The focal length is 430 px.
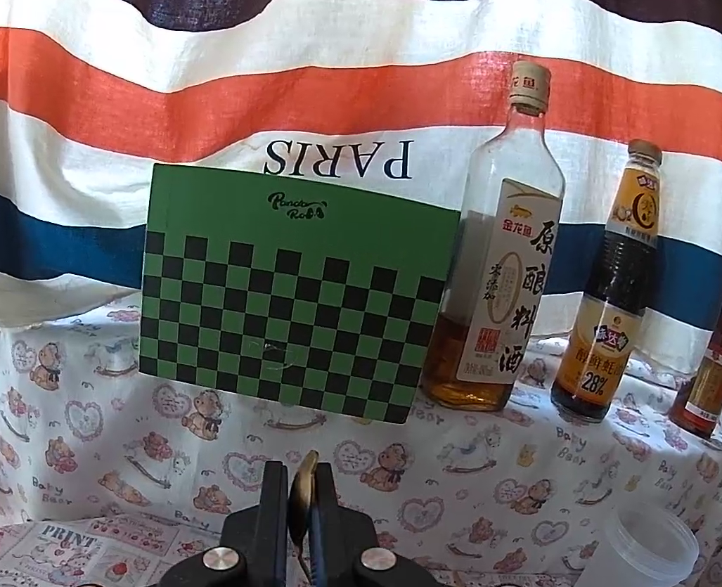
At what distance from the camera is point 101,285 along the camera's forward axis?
12.19 inches

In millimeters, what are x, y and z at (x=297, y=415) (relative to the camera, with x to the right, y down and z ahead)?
(-41, 80, 275)

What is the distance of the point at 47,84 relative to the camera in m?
0.231

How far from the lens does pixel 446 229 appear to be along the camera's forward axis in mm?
233

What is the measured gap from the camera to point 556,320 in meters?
0.369

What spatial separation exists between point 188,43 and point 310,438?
332 mm

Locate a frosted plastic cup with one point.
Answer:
[638, 569]

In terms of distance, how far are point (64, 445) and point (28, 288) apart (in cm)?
13.3

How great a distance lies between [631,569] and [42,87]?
0.558 m

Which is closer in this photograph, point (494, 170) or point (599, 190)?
point (494, 170)

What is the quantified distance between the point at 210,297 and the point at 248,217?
51 mm

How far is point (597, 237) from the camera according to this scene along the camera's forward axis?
0.342m

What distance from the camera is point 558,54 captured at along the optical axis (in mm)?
293

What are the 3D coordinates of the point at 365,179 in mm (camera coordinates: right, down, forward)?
(5, -92, 342)

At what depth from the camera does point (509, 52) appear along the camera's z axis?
0.296 meters

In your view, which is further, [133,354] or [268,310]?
[133,354]

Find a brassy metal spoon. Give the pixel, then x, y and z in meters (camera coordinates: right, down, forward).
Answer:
(306,491), at (-0.013, 0.050, 0.100)

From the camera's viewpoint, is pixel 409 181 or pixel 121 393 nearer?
pixel 121 393

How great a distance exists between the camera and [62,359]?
26.0cm
